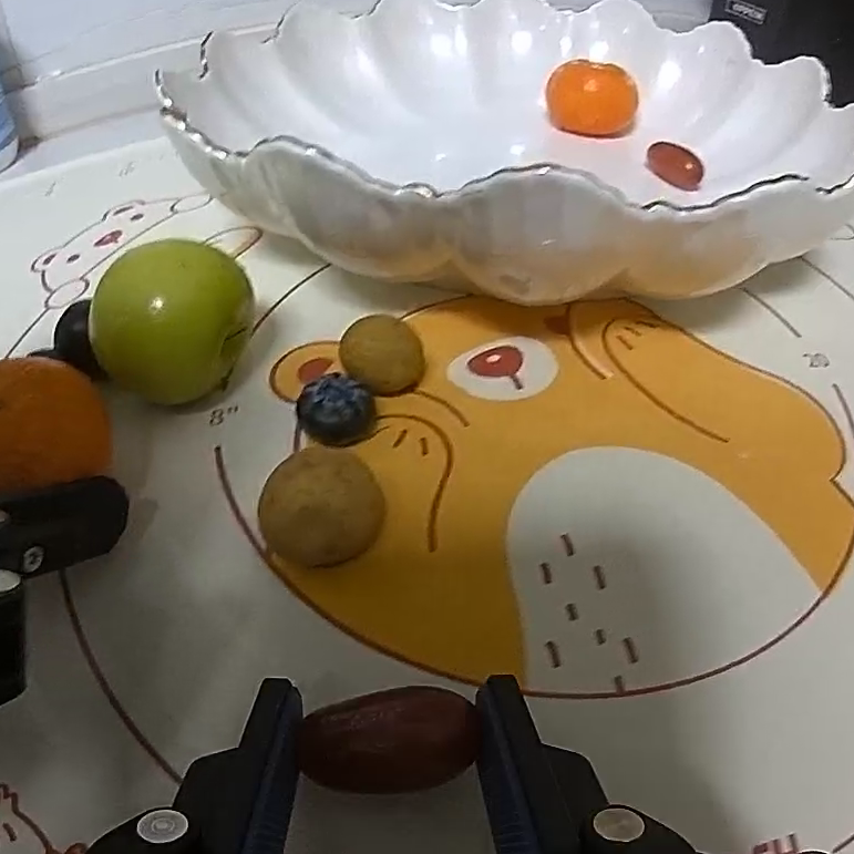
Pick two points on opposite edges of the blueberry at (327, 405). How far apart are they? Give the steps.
Real size ≈ 2.1 cm
Edges: (303, 390), (369, 430)
Size in the image = √((369 - 303)² + (430 - 390)²) = 77 px
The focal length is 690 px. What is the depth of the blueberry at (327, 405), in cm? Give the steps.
Depth = focal length × real size / size in the image = 690 × 2.1 / 77 = 18.8 cm
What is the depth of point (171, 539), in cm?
16.8
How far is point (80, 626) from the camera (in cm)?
15.5
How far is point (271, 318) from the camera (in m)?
0.222
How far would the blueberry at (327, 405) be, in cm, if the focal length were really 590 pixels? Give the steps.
Depth = focal length × real size / size in the image = 590 × 2.1 / 77 = 16.1 cm
